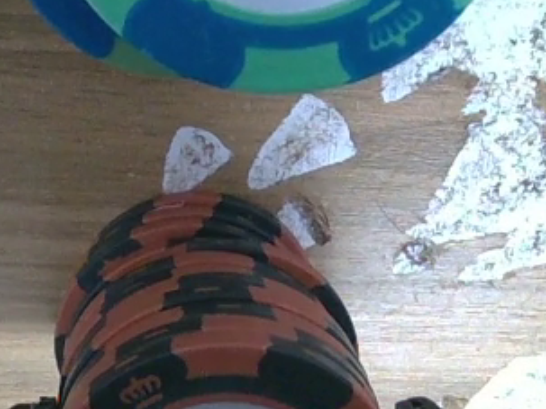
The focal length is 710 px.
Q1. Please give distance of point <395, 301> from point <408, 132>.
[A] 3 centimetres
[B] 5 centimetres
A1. A

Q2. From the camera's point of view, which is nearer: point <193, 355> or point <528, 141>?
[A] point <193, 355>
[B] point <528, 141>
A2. A

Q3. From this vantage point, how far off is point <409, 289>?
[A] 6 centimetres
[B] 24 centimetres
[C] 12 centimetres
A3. C

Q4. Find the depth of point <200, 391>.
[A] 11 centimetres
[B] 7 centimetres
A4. B

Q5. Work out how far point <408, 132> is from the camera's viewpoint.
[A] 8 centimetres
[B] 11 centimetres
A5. B

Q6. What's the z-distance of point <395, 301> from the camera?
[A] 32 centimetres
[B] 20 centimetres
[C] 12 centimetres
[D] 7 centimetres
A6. C

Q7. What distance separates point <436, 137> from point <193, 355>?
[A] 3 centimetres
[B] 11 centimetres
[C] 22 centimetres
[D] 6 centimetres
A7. D

